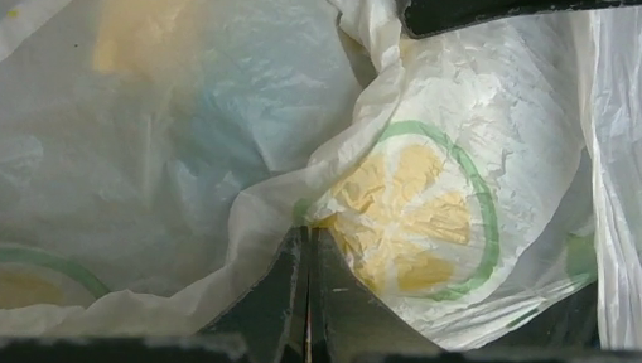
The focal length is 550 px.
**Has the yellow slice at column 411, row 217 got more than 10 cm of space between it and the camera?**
yes

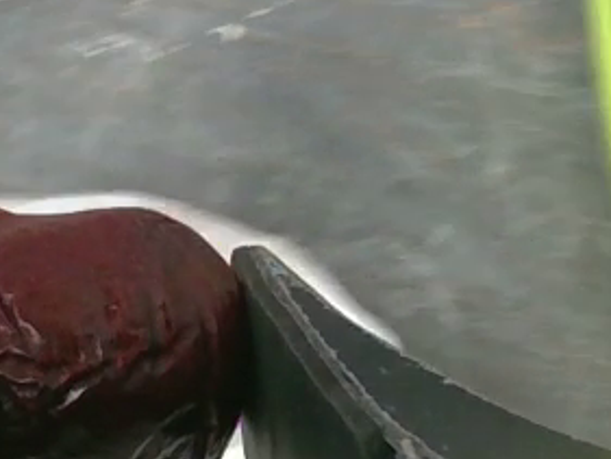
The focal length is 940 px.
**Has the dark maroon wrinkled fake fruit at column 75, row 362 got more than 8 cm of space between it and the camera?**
yes

